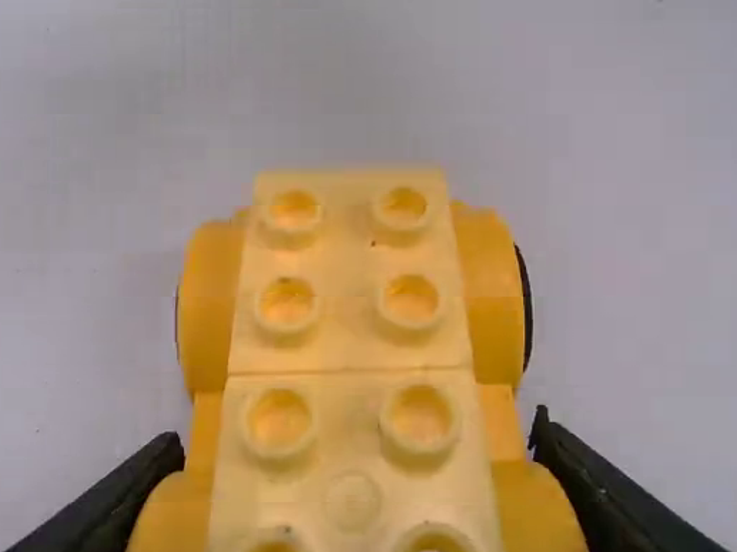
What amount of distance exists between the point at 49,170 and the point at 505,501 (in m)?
0.14

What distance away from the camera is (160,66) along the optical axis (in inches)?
6.90

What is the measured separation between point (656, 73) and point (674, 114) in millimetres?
20

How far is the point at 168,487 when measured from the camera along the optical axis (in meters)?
0.07

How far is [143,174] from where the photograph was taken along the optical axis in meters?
0.15

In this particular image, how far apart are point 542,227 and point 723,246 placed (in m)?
0.04

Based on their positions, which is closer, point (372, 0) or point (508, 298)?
point (508, 298)

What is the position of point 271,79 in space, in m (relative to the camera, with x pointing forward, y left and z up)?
(0.171, 0.030, 0.062)

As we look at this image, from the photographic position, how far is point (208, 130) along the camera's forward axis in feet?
0.52

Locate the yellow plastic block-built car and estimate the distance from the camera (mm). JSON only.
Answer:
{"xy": [351, 430], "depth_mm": 65}

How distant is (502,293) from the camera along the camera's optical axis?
0.282 ft

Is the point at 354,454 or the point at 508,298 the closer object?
the point at 354,454

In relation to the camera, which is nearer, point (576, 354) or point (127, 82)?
point (576, 354)

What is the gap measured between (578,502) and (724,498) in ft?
0.14

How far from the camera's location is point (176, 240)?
0.13 meters

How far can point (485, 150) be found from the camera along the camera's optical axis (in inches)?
5.99

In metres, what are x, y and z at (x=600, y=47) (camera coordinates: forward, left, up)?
(0.181, -0.077, 0.075)

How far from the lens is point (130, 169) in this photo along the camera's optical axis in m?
0.15
